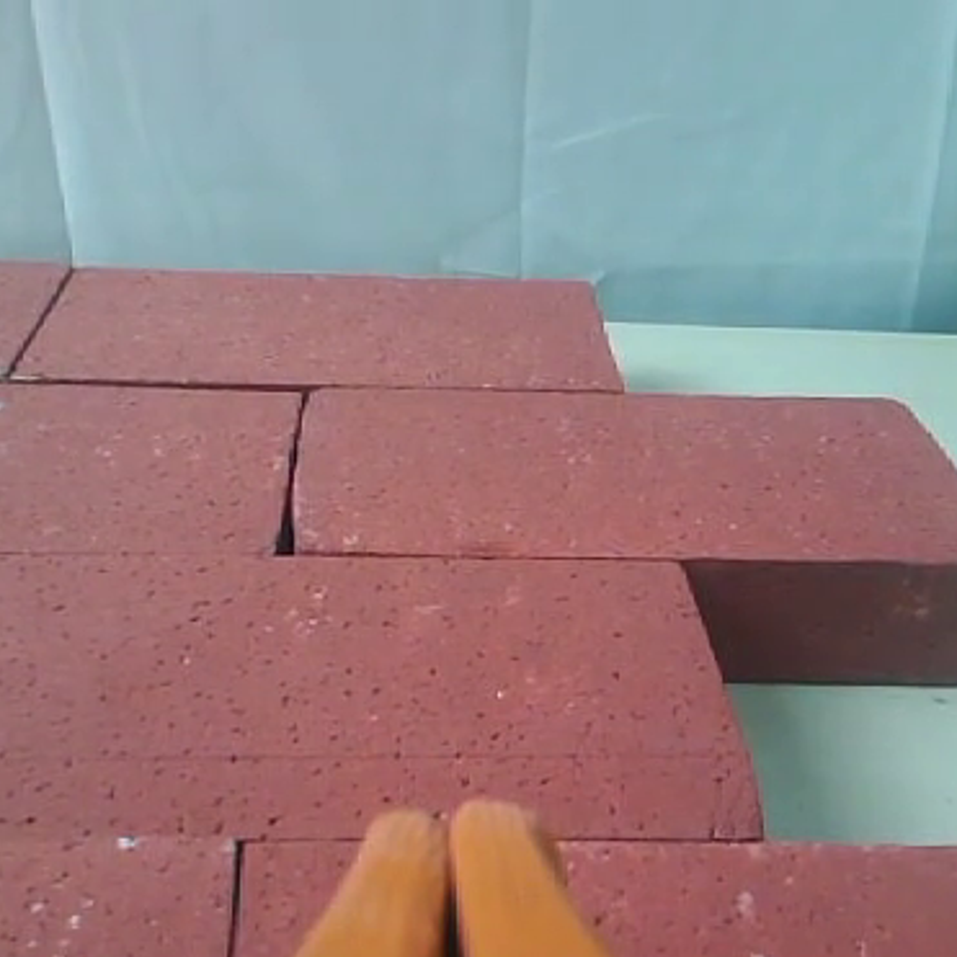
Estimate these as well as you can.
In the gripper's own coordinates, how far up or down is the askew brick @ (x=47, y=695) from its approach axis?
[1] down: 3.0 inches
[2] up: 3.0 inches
[1] down: 3.0 inches
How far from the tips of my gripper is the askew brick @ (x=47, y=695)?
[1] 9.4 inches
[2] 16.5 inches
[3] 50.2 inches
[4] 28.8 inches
[1] 9.4 inches
